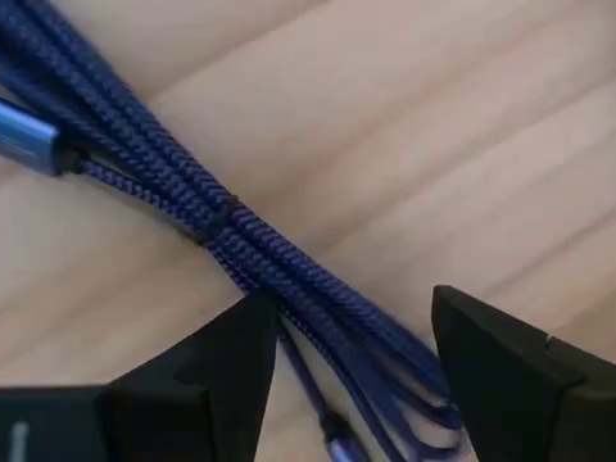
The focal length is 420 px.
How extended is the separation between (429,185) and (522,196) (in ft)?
0.10

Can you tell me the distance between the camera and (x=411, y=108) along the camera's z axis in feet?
0.38

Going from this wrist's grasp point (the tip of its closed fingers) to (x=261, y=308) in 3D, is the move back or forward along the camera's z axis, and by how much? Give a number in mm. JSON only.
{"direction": "back", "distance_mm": 19}

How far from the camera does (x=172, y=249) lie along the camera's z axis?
0.360 feet

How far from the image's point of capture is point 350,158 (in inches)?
4.49

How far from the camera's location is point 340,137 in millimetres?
113

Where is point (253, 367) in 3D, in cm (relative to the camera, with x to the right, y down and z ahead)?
(-1.0, 2.6, 8.0)

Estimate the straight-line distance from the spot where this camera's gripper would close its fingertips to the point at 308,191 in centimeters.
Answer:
3.4

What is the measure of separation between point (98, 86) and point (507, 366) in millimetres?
104

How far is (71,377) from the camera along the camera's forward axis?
0.11 meters

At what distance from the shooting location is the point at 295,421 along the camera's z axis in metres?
0.12

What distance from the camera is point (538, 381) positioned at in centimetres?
6.3

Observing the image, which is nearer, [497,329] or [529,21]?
[497,329]

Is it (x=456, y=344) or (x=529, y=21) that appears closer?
(x=456, y=344)

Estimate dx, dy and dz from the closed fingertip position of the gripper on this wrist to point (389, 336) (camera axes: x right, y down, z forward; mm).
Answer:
(9, 9, 3)

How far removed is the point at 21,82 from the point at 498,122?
0.12m

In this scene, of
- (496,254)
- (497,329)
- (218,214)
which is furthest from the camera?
(496,254)

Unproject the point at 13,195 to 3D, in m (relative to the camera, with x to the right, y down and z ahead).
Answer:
(-0.072, -0.009, 0.103)

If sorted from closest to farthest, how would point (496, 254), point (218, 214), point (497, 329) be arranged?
point (497, 329), point (218, 214), point (496, 254)

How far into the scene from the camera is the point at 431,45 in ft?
0.37

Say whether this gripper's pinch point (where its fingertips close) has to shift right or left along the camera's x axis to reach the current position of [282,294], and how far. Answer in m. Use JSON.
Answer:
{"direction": "left", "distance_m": 0.020}

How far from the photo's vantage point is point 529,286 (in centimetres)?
12.6

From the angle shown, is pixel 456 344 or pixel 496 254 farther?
pixel 496 254

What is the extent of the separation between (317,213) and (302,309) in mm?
26

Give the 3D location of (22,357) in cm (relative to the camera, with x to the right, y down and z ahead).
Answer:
(-7.3, 3.2, 10.7)

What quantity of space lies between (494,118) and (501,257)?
41 mm
